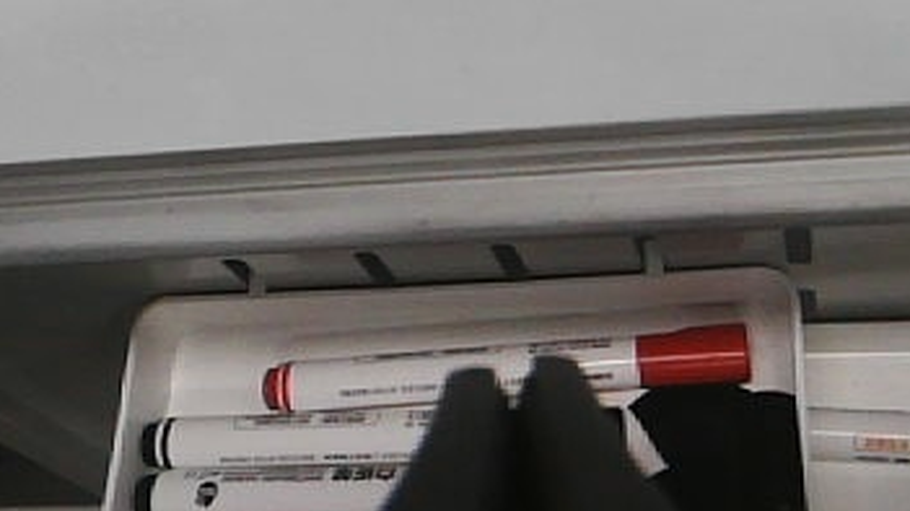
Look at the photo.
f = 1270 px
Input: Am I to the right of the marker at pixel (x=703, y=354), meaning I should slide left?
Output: No
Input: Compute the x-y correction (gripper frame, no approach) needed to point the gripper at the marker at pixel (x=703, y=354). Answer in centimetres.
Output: Right by 5 centimetres, then down by 12 centimetres.
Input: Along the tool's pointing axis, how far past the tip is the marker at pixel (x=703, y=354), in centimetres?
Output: About 21 centimetres.
